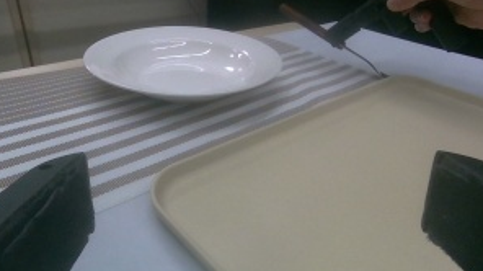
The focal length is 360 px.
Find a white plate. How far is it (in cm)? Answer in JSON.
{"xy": [181, 59], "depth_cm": 44.6}
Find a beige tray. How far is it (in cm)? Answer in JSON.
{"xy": [364, 185], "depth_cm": 26.4}
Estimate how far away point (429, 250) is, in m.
0.215
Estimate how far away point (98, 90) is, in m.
0.377
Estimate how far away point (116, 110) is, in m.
0.344
